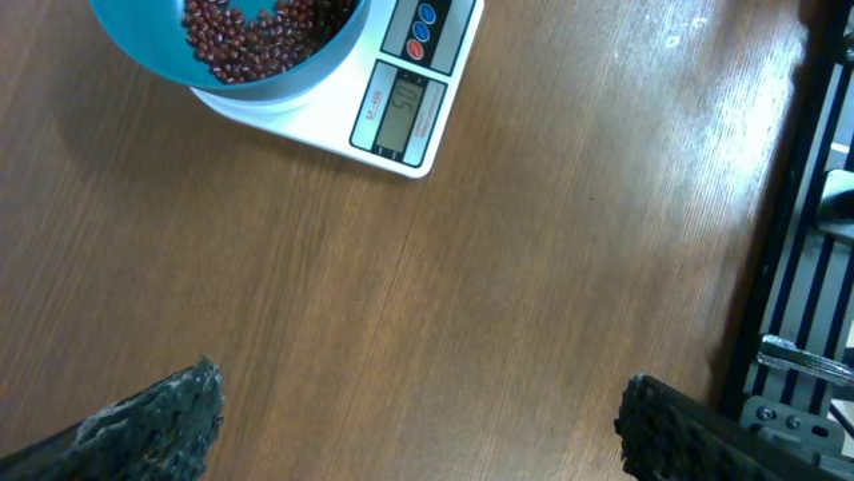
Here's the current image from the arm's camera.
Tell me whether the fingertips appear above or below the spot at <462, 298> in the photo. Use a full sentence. In the photo, the fingertips are below the spot at <462, 298>.
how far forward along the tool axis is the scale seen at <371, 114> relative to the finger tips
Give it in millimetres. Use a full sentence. The approach-axis offset between the TCP and the scale seen at <371, 114> is 256 millimetres.
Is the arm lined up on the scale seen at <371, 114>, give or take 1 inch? no
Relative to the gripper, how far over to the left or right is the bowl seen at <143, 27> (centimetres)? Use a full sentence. The arm's lateral step to align the jaws with the bowl seen at <143, 27> is 17.7 centimetres left.
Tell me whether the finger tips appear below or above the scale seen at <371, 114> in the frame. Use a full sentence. In the frame, the finger tips are below the scale seen at <371, 114>.
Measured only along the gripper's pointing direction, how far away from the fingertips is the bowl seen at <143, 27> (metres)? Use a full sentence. The fingertips would come level with the bowl seen at <143, 27> after a forward move of 0.227 metres.
